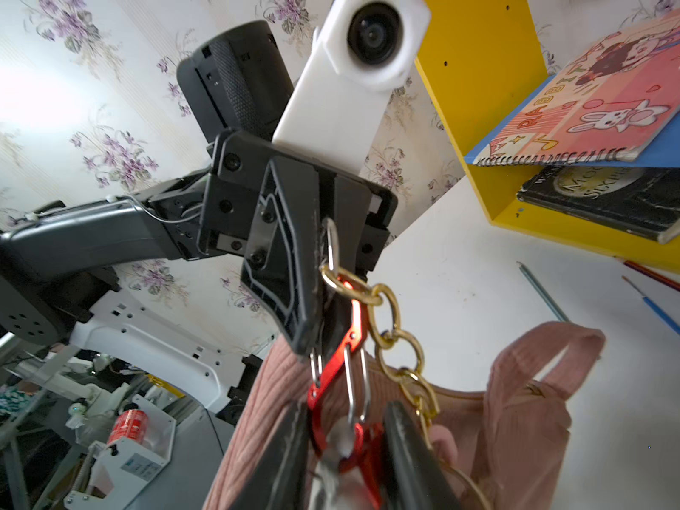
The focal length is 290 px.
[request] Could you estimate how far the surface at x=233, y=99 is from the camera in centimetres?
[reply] 19.1 centimetres.
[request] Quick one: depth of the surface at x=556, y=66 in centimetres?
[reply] 57.3 centimetres.
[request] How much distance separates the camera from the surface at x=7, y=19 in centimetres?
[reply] 46.7 centimetres.
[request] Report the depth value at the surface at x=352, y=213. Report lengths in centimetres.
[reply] 13.1 centimetres.
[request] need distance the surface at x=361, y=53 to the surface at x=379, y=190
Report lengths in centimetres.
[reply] 7.3 centimetres.
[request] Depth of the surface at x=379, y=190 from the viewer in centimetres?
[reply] 17.4 centimetres.
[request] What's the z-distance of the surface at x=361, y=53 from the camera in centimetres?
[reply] 11.5 centimetres.
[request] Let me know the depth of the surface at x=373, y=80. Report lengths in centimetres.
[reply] 12.1 centimetres.
